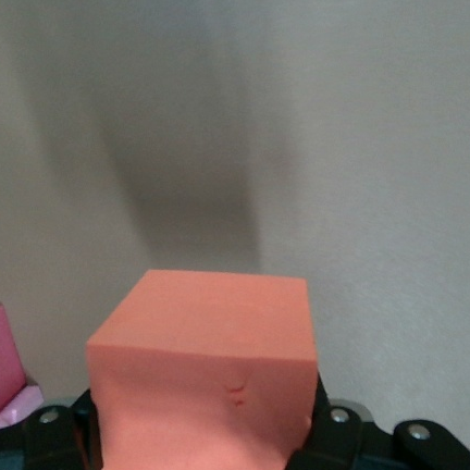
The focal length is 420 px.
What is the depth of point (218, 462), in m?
0.117
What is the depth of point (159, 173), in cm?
24.9
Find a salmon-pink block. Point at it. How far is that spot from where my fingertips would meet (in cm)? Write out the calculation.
Where the fingertips would meet: at (215, 388), depth ≈ 16.4 cm
Salmon-pink block: at (202, 365), depth ≈ 10.9 cm
Ahead = object depth - fingertip depth = 10.9 - 16.4 = -5.5 cm
Right of the fingertips ≈ 0.0 cm
Down from the fingertips ≈ -2.7 cm
Total distance = √(ahead² + right² + down²) = √((-5.5)² + 0.0² + (-2.7)²) = 6.1 cm
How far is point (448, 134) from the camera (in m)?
0.226
